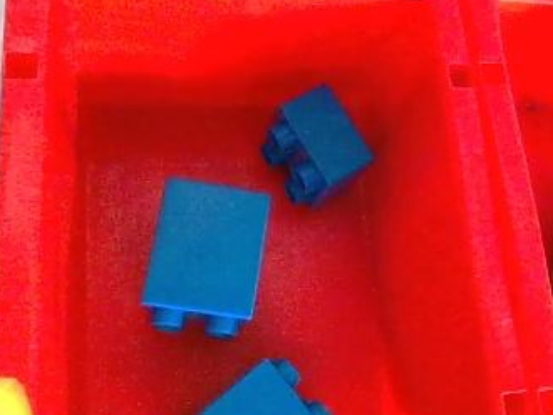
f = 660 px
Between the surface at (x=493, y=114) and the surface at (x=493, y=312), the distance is 54 mm.
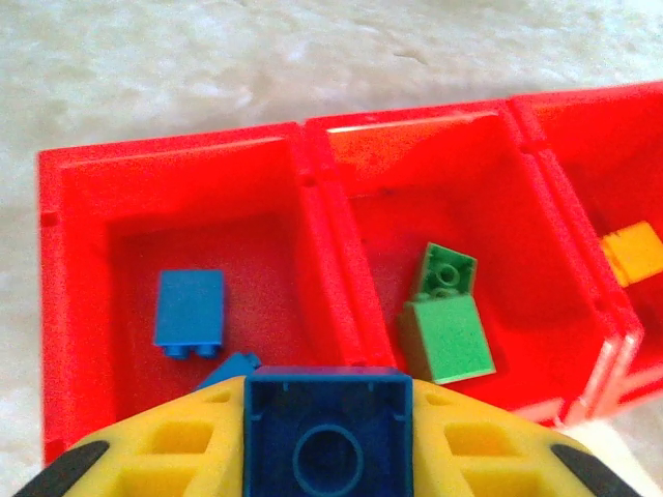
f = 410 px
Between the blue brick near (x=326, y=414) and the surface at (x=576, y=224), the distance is 185 mm.
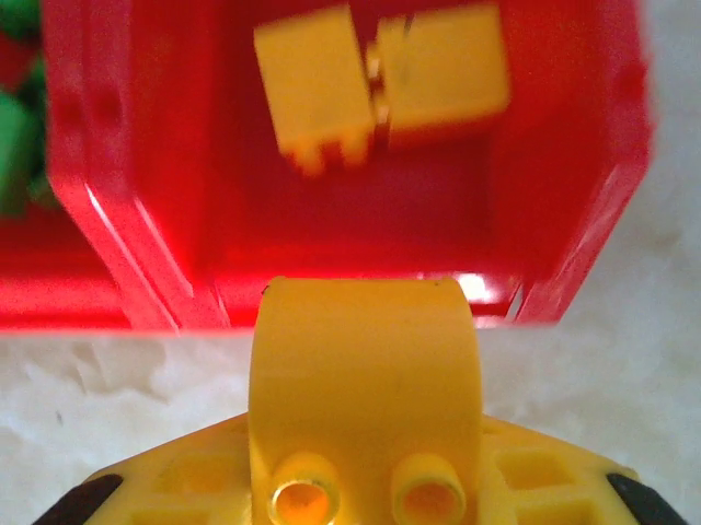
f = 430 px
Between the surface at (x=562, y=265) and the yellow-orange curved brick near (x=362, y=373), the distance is 79 mm.
